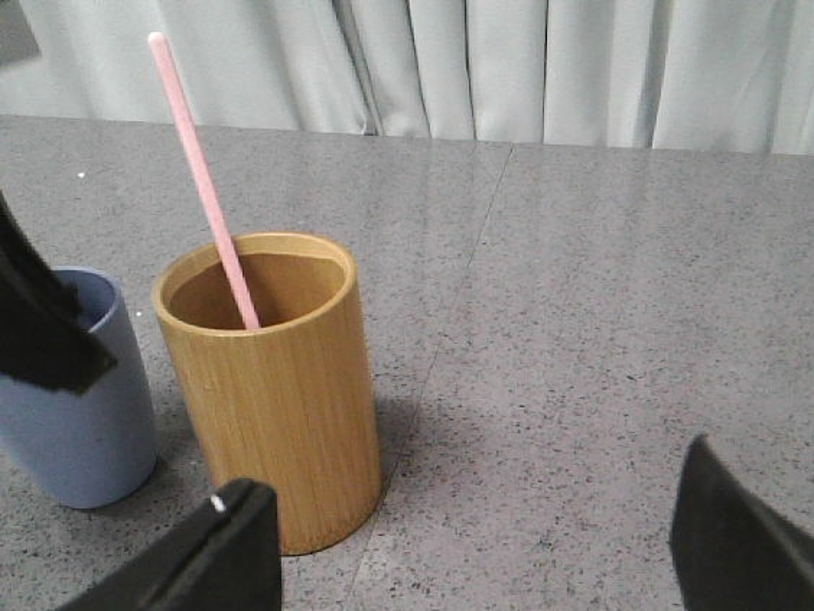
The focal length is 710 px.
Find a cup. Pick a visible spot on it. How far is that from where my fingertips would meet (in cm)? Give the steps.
Where the fingertips would meet: pixel (475, 525), depth: about 11.7 cm
Cup: pixel (280, 405), depth: about 28.6 cm
Ahead = object depth - fingertip depth = 28.6 - 11.7 = 16.9 cm
Right of the fingertips: about -7.4 cm
Down from the fingertips: about -0.2 cm
Total distance = sqrt(ahead^2 + right^2 + down^2) = sqrt(16.9^2 + (-7.4)^2 + (-0.2)^2) = 18.5 cm
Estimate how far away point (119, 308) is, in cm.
32.8
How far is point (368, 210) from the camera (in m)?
0.625
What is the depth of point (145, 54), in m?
0.771
